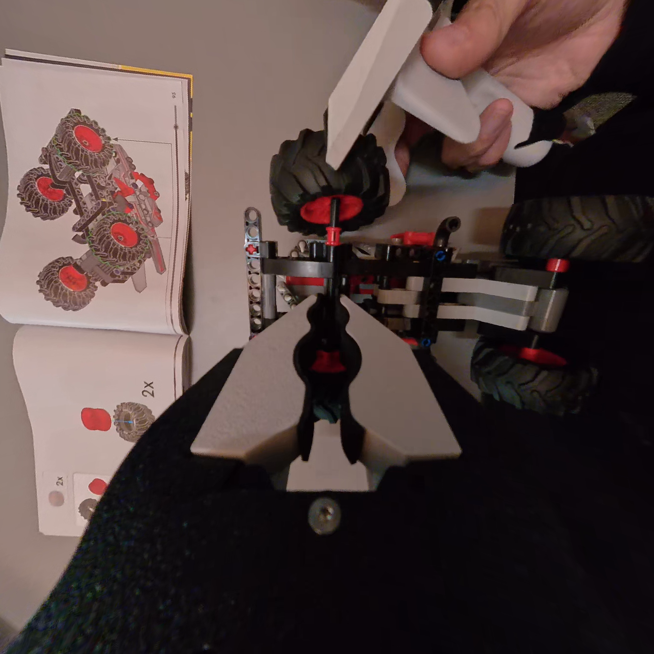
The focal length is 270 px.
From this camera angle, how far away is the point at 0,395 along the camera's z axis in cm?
22.9

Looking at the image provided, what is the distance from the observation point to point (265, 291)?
142 mm

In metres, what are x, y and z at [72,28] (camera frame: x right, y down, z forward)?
(-0.177, -0.207, 0.190)

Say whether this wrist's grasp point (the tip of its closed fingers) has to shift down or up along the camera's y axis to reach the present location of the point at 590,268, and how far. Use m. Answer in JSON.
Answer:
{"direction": "up", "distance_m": 0.023}

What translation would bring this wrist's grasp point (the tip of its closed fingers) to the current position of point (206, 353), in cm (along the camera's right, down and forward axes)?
(-10.2, 3.7, 7.9)

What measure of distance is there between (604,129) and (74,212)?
0.390m

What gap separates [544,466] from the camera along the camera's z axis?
0.215 m

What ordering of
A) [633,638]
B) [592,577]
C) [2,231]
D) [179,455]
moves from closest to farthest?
[179,455] → [633,638] → [592,577] → [2,231]

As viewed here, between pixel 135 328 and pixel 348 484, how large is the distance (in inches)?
8.99

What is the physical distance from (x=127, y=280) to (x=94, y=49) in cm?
16.1

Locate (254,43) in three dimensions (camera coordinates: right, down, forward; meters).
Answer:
(-0.052, -0.203, 0.196)

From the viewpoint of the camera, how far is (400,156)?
0.177 metres

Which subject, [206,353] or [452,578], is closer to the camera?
[452,578]

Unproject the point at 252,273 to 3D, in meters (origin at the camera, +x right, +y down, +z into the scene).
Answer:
(-0.038, -0.027, 0.140)

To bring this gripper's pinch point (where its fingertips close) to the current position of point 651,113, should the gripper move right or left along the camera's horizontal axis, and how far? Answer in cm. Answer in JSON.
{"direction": "right", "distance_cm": 20.6}

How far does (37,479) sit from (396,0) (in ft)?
1.307

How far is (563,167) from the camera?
20.2 centimetres

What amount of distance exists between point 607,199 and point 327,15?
0.220 m

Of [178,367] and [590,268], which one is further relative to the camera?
[178,367]

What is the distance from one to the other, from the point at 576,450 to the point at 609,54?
238 millimetres

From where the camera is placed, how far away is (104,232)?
0.207 metres

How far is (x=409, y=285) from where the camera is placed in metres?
0.153

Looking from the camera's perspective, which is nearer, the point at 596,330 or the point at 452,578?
the point at 452,578

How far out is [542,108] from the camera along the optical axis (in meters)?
0.164

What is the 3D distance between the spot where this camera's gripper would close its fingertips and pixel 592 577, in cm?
24.6

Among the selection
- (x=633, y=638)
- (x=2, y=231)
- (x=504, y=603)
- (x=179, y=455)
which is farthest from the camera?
(x=2, y=231)

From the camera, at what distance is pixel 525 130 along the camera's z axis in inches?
6.27
